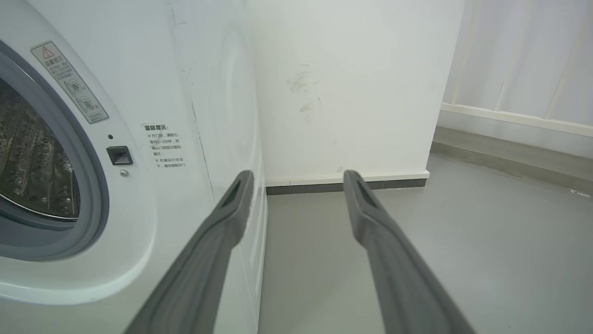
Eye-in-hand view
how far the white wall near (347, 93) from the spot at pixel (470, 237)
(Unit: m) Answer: 0.645 m
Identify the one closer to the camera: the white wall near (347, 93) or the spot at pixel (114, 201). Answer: the spot at pixel (114, 201)
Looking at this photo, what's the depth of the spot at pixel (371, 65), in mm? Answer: 780 mm
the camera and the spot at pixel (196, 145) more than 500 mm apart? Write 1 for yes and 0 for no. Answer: 0
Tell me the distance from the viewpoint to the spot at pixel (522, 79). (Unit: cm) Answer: 112.7 cm
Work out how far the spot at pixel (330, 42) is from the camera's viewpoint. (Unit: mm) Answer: 743 mm
